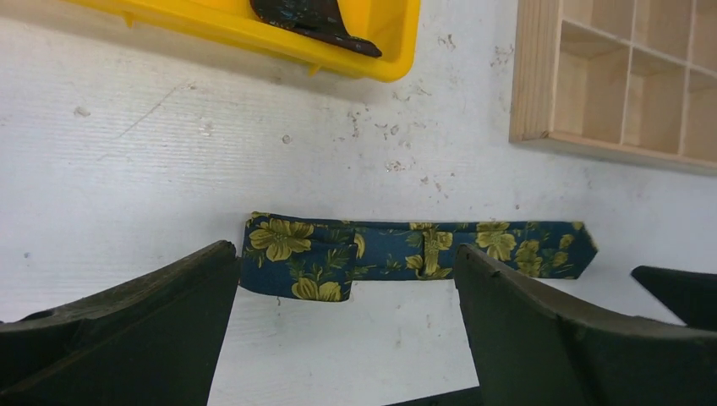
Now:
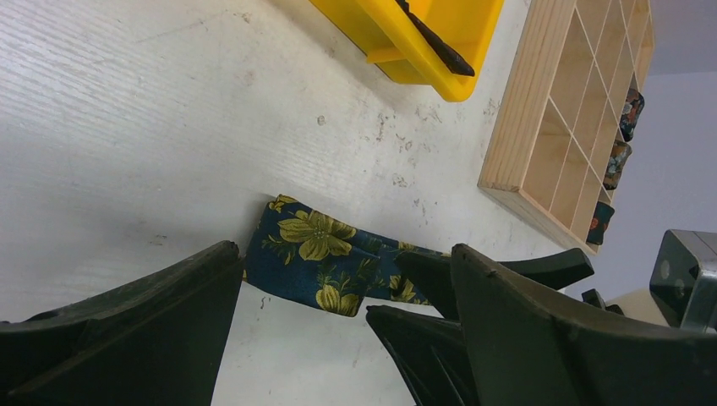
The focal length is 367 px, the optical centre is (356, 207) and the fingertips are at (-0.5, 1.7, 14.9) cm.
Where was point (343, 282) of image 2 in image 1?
[317, 273]
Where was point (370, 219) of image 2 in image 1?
[371, 209]
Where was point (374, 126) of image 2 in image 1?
[346, 125]
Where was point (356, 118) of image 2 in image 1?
[322, 126]
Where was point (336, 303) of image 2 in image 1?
[314, 292]
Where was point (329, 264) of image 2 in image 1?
[297, 260]
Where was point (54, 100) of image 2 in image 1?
[80, 192]
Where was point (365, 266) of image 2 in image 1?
[335, 256]
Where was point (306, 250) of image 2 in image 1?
[271, 253]
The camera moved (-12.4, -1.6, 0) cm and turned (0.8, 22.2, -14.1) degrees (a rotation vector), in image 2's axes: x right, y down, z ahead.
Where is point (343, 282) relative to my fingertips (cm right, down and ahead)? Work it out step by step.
Same point in image 1: (317, 273)
Lens distortion: small
Corrected for the turn = (317, 273) rotated by (-0.8, -22.2, 14.1) degrees = (141, 255)
Disparity in x = 141 − 343 = -202 px
Pixels from centre = 141 − 356 = -215 px
Depth = (focal length × move right − pixels from centre × move ahead) ÷ disparity = (367 × (-12.4) − (-215) × 0) ÷ (-202) = (-4550.8 − 0) ÷ (-202) = -4550.8 ÷ (-202) = 22.5 cm
Right of the camera = (x − centre x) × depth ÷ focal length = (343 − 356) × 22.5 ÷ 367 = -0.8 cm
Down from the camera = (y − centre y) × depth ÷ focal length = (282 − 207) × 22.5 ÷ 367 = 4.6 cm
From the fingertips = (right, down, depth) − fingertips = (-0.8, 4.6, 22.5) − (-0.5, 1.7, 14.9) = (-0.3, 2.9, 7.6) cm
Between the fingers? no
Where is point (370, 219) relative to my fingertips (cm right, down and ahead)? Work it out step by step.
Same point in image 1: (371, 209)
Lens distortion: small
Corrected for the turn = (371, 209) rotated by (-0.8, -22.2, 14.1) degrees = (223, 200)
Disparity in x = 223 − 370 = -147 px
Pixels from centre = 223 − 356 = -133 px
Depth = (focal length × move right − pixels from centre × move ahead) ÷ disparity = (367 × (-12.4) − (-133) × 0) ÷ (-147) = (-4550.8 − 0) ÷ (-147) = -4550.8 ÷ (-147) = 31.0 cm
Right of the camera = (x − centre x) × depth ÷ focal length = (370 − 356) × 31.0 ÷ 367 = 1.2 cm
Down from the camera = (y − centre y) × depth ÷ focal length = (219 − 207) × 31.0 ÷ 367 = 1.0 cm
From the fingertips = (right, down, depth) − fingertips = (1.2, 1.0, 31.0) − (-0.5, 1.7, 14.9) = (1.7, -0.7, 16.1) cm
Between the fingers? no
